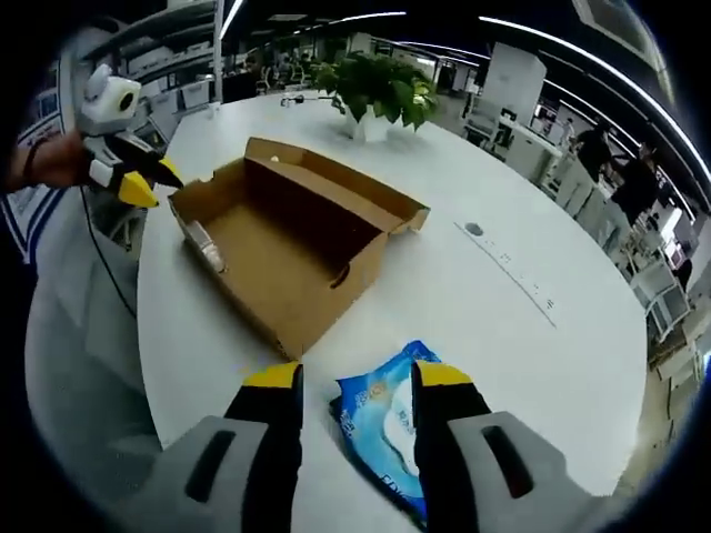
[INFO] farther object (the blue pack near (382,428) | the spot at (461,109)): the spot at (461,109)
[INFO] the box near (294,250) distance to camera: 32.6 cm
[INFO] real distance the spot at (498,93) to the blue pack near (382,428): 560.9 cm
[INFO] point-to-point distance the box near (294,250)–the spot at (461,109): 500.7 cm
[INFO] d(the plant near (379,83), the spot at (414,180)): 28.2 cm
